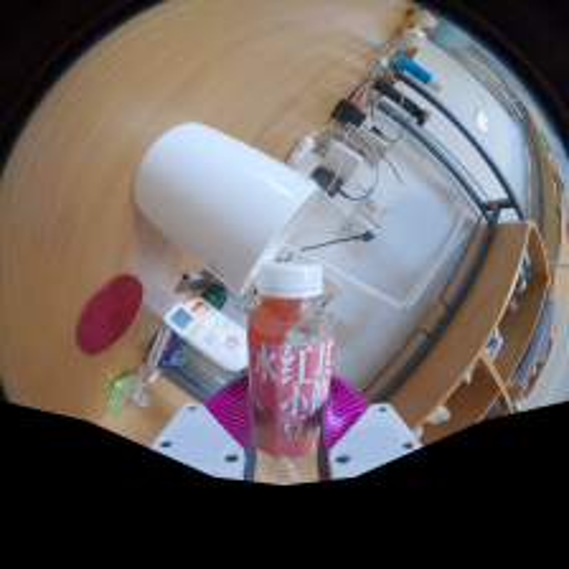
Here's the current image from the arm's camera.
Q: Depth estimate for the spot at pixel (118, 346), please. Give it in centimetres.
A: 18.4 cm.
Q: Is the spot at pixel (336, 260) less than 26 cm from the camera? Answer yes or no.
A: No
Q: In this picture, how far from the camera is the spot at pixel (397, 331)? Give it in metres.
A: Looks like 0.567 m.
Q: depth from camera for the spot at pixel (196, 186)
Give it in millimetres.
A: Close to 89 mm.
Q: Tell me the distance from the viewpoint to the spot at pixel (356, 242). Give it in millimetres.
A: It's roughly 530 mm from the lens.
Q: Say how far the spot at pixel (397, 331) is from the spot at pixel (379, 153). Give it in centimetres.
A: About 46.6 cm apart.
